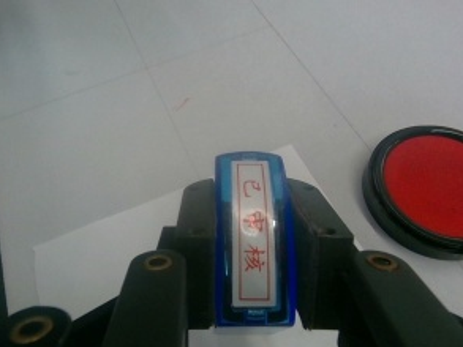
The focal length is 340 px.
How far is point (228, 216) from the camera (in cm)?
8.4
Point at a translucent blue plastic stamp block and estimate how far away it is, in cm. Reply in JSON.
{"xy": [256, 278], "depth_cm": 8.0}
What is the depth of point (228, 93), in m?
0.21
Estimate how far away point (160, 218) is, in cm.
17.7
